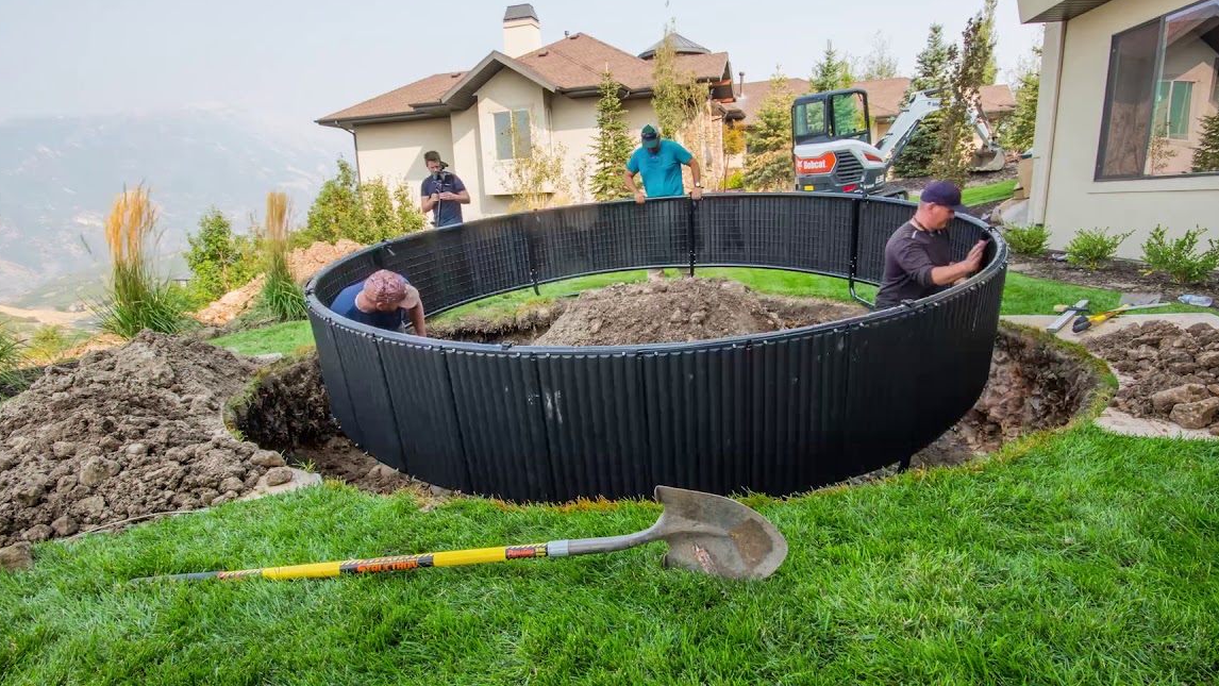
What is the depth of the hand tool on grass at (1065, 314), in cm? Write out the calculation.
Edge pixels: (1046, 329), (1089, 301)
Actual size ~ 40.5 cm
Size in the image = sqrt((1089 - 1046)**2 + (329 - 301)**2) = 51 px
Focal length ~ 630 px
Distance = focal length * actual size / size in the image = 630 * 40.5 / 51 = 500.3 cm
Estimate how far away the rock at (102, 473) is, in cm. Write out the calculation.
Edge pixels: (79, 483), (116, 461)
Actual size ~ 22.1 cm
Size in the image = sqrt((116 - 79)**2 + (483 - 461)**2) = 43 px
Distance = focal length * actual size / size in the image = 630 * 22.1 / 43 = 323.8 cm
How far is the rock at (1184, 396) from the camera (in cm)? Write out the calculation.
Edge pixels: (1152, 406), (1207, 388)
Actual size ~ 29.1 cm
Size in the image = sqrt((1207 - 1152)**2 + (406 - 388)**2) = 58 px
Distance = focal length * actual size / size in the image = 630 * 29.1 / 58 = 316.1 cm
